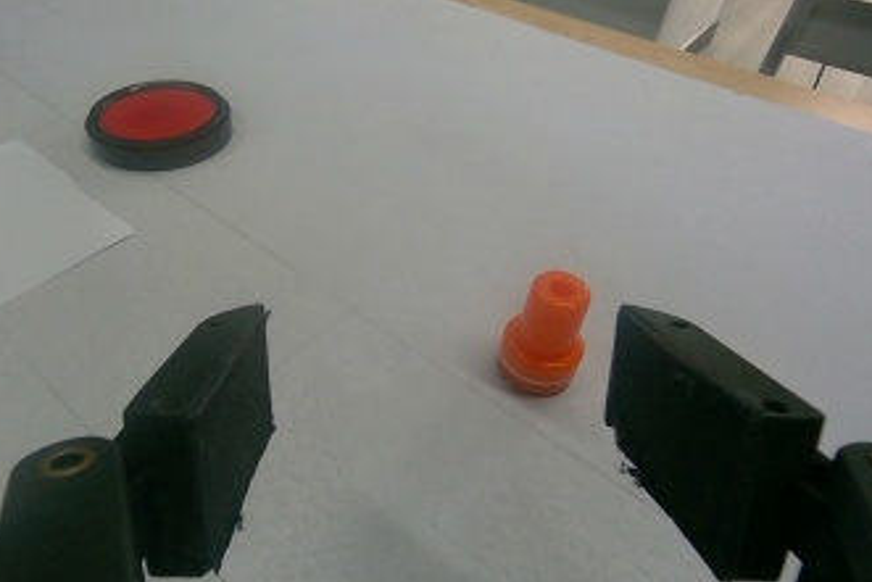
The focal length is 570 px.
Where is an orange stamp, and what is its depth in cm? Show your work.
Position in the image: (544, 335)
Edge pixels: (520, 391), (576, 278)
Span in the image = √((576 - 520)² + (391 - 278)²) = 126 px
Actual span ≈ 4.0 cm
Depth = focal length × actual span / span in the image = 570 × 4.0 / 126 = 18.1 cm
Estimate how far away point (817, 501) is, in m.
0.066
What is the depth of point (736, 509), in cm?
7.1
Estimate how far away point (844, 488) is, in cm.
6.3
